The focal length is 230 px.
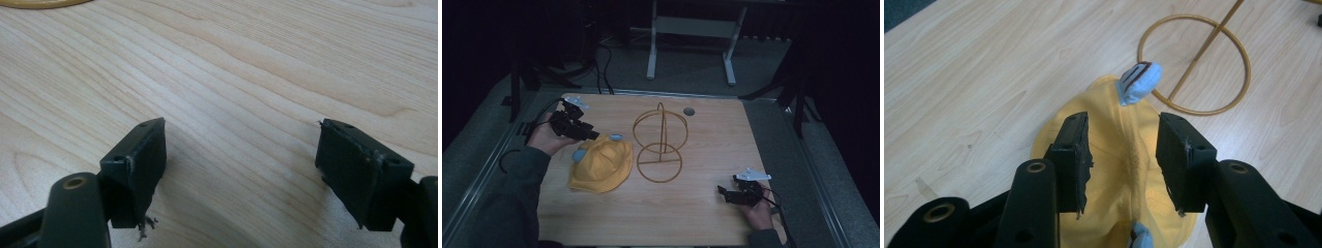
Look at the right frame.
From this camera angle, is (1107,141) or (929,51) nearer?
(1107,141)

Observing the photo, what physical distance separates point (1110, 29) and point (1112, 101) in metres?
0.196

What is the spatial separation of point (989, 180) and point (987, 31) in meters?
0.203

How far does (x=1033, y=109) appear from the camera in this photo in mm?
282

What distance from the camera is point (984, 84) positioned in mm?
287

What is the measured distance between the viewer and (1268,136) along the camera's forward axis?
0.290 m

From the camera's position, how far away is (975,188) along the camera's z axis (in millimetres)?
251

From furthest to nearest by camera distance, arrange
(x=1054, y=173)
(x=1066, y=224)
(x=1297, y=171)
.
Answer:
(x=1297, y=171) → (x=1066, y=224) → (x=1054, y=173)

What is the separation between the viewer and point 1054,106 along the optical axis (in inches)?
11.21

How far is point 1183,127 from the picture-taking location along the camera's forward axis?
9.0 cm

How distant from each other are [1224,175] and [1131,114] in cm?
9.3

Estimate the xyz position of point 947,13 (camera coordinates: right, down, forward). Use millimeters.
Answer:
(-219, -156, 313)

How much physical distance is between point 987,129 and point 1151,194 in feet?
0.677

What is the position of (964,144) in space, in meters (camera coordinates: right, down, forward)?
(-0.165, 0.024, 0.264)

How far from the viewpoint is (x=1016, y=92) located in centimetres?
28.7

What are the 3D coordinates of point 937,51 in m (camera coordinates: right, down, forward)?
(-0.219, -0.097, 0.296)

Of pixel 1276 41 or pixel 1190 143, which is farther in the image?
pixel 1276 41

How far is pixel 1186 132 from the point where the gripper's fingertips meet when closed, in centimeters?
3.6

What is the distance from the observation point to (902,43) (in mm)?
296

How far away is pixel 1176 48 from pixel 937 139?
0.332 m

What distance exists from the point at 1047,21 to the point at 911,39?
0.182 metres

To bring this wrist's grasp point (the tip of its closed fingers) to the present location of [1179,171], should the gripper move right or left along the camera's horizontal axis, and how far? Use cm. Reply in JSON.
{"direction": "right", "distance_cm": 1.8}

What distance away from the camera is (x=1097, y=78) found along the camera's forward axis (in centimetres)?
29.9

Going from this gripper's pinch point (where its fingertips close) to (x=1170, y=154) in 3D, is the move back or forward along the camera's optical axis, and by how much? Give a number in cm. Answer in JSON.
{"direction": "back", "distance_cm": 2.4}

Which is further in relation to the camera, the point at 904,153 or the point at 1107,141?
the point at 904,153

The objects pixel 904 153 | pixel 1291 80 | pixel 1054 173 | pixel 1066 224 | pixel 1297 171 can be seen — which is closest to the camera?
pixel 1054 173

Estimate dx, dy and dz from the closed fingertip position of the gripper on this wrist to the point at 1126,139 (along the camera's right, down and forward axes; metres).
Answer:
(0.006, 0.002, 0.034)
